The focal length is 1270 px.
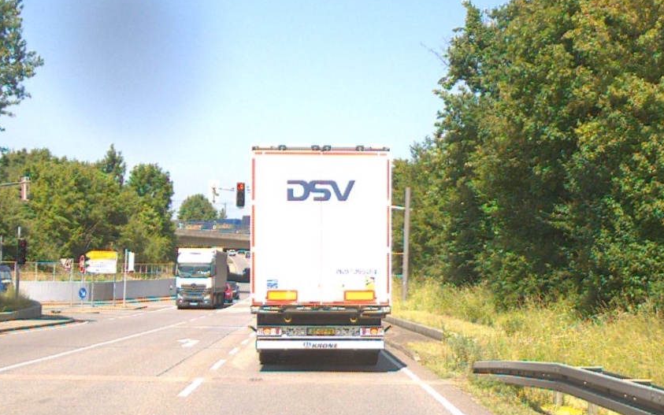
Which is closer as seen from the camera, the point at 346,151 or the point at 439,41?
the point at 346,151

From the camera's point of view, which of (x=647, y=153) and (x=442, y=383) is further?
(x=647, y=153)

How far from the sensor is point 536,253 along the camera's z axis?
38258 mm

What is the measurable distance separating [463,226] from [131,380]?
33137mm

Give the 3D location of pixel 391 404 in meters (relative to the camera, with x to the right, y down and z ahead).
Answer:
(0.79, 2.48, 16.69)

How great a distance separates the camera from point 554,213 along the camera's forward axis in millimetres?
34978

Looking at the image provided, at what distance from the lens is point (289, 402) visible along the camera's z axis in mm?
16865

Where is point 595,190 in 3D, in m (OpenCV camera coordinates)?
(6.27, -0.39, 30.21)

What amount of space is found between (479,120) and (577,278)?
14.3m

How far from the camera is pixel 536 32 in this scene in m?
39.8

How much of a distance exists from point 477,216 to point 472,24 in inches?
288

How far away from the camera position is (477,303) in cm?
4156

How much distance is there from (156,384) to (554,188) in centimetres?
1891

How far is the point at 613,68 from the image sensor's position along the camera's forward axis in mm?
29366

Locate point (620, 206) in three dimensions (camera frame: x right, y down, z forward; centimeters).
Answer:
(658, -2, 2898)

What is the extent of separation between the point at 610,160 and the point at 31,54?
28.8 meters

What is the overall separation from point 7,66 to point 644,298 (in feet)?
96.9

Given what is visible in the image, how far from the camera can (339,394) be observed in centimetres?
1817

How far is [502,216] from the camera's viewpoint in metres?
44.3

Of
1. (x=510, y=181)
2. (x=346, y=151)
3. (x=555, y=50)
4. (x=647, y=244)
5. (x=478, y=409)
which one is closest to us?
(x=478, y=409)

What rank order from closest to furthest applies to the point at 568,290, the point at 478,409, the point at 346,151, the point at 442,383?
the point at 478,409 → the point at 442,383 → the point at 346,151 → the point at 568,290

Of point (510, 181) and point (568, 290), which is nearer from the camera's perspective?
point (568, 290)

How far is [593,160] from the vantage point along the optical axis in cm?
3025
